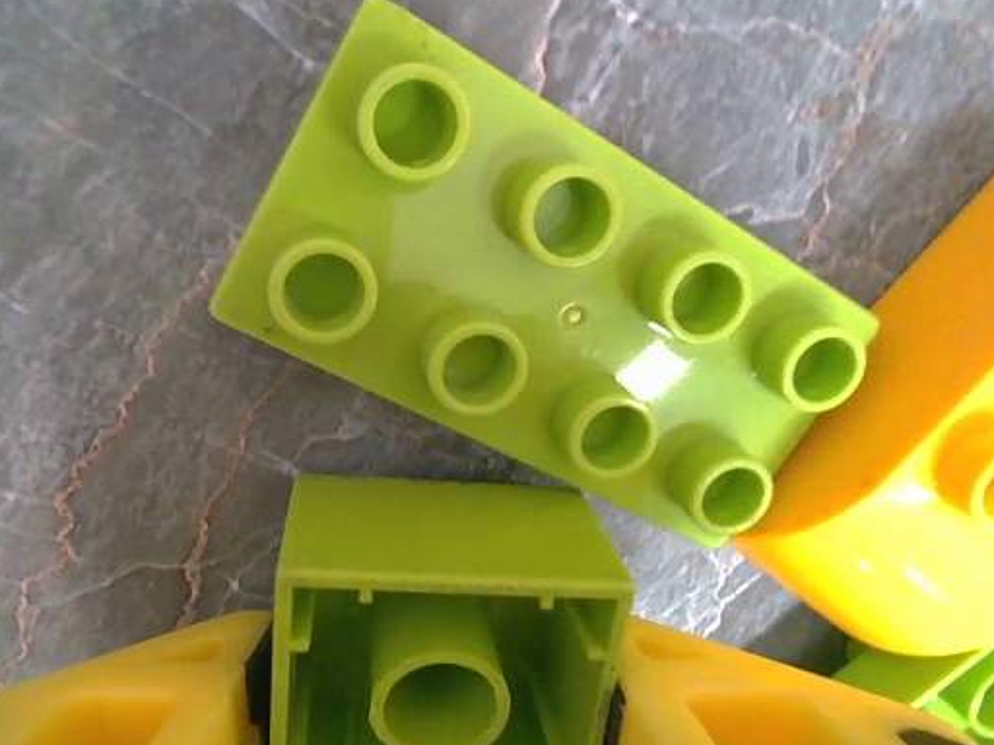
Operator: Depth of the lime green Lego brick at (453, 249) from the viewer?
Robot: 71 mm
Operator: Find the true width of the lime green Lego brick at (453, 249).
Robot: 31 mm
